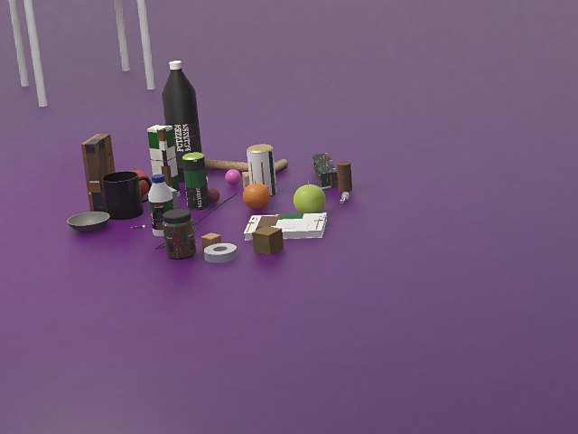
Estimate depth: the cylinder at (344, 176). (Unit: m) Just the number. -> 3.17
Who's farther from the camera here, the box at (97, 167) or the spot at (44, 38)? -> spot at (44, 38)
How far from the camera would you say the bowl at (88, 221) is? (Unit: m) Just the number. -> 3.10
how far apart the box at (97, 167) and the cylinder at (344, 176)
(Unit: m) Just the number. -> 0.60
does the camera sit more than 6 metres from the spot at (466, 279)
Write 1 for yes and 0 for no. -> 0
How far back from the lens is the spot at (142, 192)? (Unit: m) Just the number. -> 3.26
